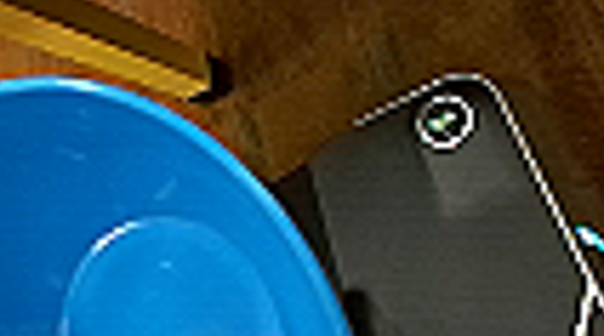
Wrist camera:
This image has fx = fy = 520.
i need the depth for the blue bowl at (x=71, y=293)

Roughly 7.3 in.

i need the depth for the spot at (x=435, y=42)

Roughly 34.3 in.

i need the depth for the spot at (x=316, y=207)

Roughly 26.1 in.

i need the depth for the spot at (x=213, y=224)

Roughly 6.4 in.

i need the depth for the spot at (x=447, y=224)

Roughly 20.6 in.

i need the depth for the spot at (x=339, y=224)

Roughly 23.5 in.

